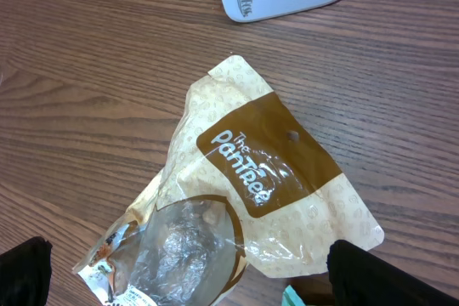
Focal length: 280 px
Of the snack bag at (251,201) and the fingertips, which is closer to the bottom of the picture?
the fingertips
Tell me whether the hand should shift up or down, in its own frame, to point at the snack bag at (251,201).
down
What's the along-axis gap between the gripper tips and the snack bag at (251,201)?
2.9 in
